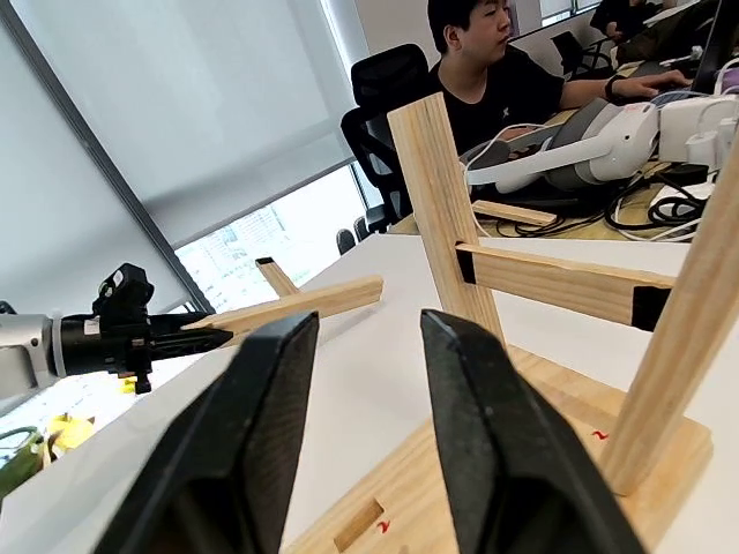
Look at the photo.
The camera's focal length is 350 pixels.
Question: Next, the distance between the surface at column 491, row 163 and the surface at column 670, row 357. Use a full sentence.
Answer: The direct distance between the surface at column 491, row 163 and the surface at column 670, row 357 works out to 56.0 cm.

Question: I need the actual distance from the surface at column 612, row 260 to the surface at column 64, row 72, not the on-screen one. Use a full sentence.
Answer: The vector from the surface at column 612, row 260 to the surface at column 64, row 72 has a length of 162.7 cm.

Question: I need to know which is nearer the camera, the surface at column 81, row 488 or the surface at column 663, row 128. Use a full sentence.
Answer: Between the surface at column 81, row 488 and the surface at column 663, row 128, the lens is nearest to the surface at column 81, row 488.

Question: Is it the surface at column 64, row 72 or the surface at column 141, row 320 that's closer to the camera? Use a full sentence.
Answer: The surface at column 64, row 72 and the surface at column 141, row 320 differ in depth, and the closer of them is the surface at column 141, row 320.

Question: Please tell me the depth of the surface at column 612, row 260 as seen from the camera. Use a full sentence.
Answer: Along the camera's viewing axis, the surface at column 612, row 260 is 39.4 cm out.

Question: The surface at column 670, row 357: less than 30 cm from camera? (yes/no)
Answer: yes

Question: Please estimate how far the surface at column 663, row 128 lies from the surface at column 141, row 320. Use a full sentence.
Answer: From the surface at column 663, row 128 to the surface at column 141, row 320 it is 67.2 cm.

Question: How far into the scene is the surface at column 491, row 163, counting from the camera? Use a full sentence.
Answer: The distance between the lens and the surface at column 491, row 163 is 62.4 cm.

